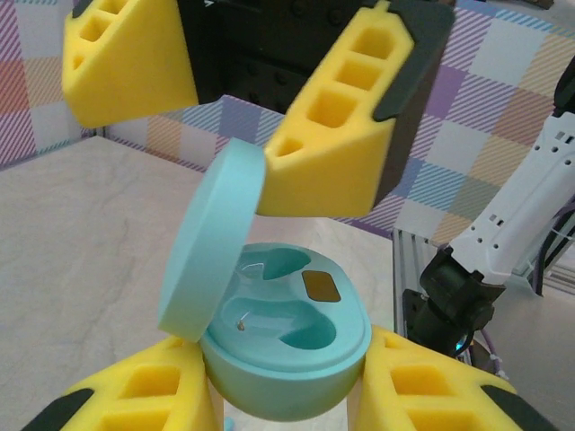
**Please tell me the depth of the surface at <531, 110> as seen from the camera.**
~62.4 cm

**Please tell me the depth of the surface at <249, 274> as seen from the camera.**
~10.2 cm

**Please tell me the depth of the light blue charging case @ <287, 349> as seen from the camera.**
~6.7 cm

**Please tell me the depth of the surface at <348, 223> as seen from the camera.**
~80.4 cm

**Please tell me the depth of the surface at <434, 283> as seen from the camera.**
~44.4 cm

